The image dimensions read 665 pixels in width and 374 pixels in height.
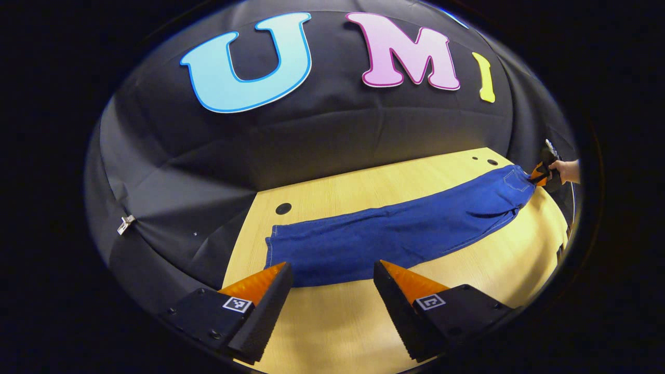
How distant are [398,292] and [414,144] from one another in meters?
0.551

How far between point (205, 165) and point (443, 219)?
0.719m

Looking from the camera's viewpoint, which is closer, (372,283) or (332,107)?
(372,283)

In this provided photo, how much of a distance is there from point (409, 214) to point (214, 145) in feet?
1.930

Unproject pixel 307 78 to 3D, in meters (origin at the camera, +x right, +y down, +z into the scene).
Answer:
(-0.059, -0.306, 0.314)

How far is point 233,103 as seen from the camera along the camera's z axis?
0.315m

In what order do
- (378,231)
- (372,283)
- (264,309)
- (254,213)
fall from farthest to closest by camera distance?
(254,213)
(378,231)
(372,283)
(264,309)

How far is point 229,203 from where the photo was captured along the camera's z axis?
0.570 m

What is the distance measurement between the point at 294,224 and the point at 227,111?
39.7 centimetres

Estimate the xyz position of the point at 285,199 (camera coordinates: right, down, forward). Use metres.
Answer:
(-0.161, 0.037, 0.560)

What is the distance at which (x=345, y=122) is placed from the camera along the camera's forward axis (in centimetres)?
42.3

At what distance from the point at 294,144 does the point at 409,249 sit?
42.5 cm

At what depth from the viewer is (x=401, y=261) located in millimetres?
282

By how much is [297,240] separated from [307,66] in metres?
0.486

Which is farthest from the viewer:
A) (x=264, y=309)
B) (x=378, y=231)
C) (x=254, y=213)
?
(x=254, y=213)

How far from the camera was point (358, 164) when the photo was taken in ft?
1.812

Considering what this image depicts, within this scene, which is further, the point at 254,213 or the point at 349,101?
the point at 254,213

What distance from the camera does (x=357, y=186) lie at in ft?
1.762

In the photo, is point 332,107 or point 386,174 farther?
point 386,174

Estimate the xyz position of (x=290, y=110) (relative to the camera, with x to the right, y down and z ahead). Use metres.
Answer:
(-0.105, -0.231, 0.373)

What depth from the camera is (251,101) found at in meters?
0.325

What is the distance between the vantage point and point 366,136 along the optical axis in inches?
18.32

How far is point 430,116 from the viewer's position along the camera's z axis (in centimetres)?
42.2
